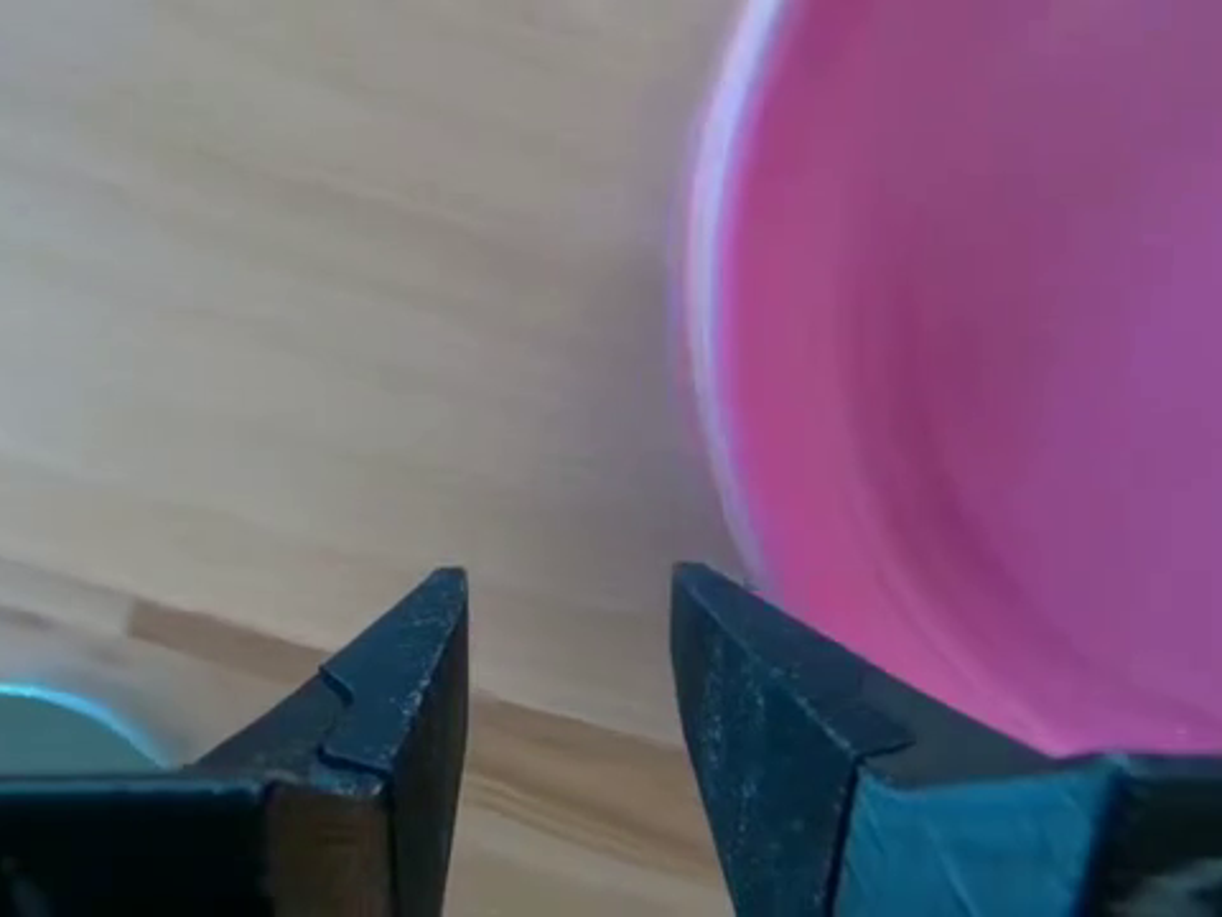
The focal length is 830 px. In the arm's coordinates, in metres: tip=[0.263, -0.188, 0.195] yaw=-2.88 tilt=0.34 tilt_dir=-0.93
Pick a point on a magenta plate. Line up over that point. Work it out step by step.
Magenta plate: pixel (1014, 357)
Spot straight below the gripper: (582, 540)
Offset right in the image ≈ 0.081 m
Offset up in the image ≈ 0.036 m
Image right, in the arm's axes = (cos(yaw), sin(yaw)) = (cos(-2.88), sin(-2.88)) = (-0.966, -0.259)
Image up, in the arm's axes = (-sin(yaw), cos(yaw)) = (0.259, -0.966)
Move = offset right * image right + offset up * image up = 0.081 * (-0.966, -0.259) + 0.036 * (0.259, -0.966) = (-0.069, -0.056) m
Goal = tip + move = (0.263, -0.188) + (-0.069, -0.056) = (0.194, -0.244) m
Length of the move = sqrt((-0.069)^2 + (-0.056)^2) = 0.089 m
Already lined up (within 0.02 m)? 0.089 >= 0.02, so no
